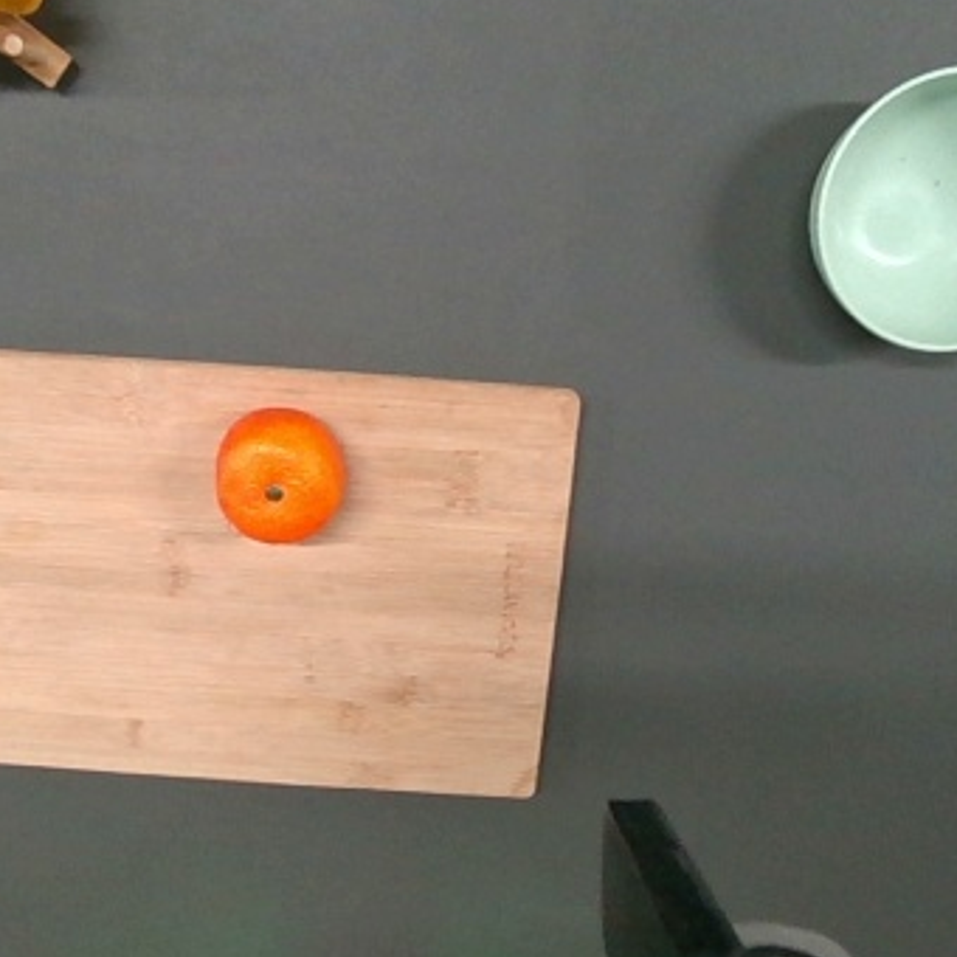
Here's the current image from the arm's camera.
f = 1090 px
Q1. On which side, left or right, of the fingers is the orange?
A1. left

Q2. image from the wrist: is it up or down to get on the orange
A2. up

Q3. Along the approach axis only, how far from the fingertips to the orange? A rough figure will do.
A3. approx. 373 millimetres

